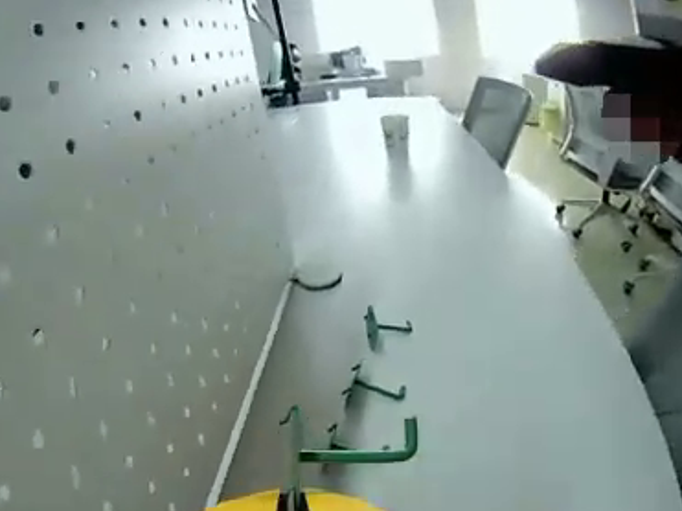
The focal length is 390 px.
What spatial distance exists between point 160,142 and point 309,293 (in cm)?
26.8

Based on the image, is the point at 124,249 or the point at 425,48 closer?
the point at 124,249

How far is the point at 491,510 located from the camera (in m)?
0.20

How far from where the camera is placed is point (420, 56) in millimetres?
4947

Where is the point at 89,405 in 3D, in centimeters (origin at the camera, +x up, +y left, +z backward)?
(-5.7, 9.8, -12.0)

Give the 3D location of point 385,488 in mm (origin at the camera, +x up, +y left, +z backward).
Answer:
(-149, -33, -221)

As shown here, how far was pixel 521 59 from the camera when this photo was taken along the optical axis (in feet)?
15.99

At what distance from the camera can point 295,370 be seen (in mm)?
325

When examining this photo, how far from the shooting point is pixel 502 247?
47.7 cm

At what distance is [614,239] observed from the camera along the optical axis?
1.97m

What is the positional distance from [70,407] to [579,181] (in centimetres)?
349.7

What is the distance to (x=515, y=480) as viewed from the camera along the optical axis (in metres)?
0.21

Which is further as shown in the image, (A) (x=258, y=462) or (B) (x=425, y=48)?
(B) (x=425, y=48)

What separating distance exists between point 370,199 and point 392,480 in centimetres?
48.3

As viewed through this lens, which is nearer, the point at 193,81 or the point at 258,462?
the point at 193,81

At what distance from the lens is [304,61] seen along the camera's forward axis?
3.67 metres

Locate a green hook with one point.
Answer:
[350,454]

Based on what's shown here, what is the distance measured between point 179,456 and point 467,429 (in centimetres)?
20.0
